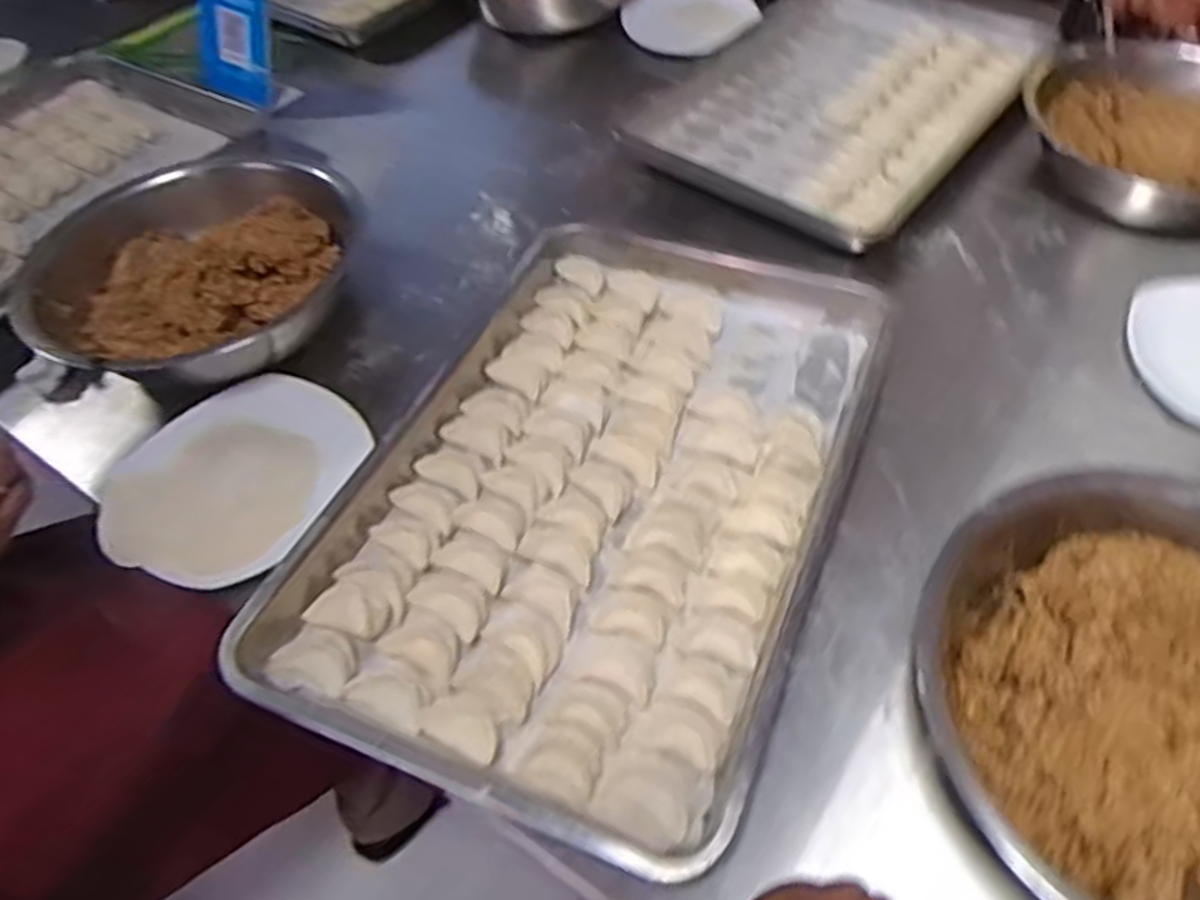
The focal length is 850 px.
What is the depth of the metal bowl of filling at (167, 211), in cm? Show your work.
Edges: (20, 265), (345, 280)
Actual size ≈ 31.4 cm
Size in pixels = sqrt((345 - 20)^2 + (280 - 265)^2) = 325 px
Distance from the camera = focal length * actual size / size in pixels = 850 * 31.4 / 325 = 82.1 cm
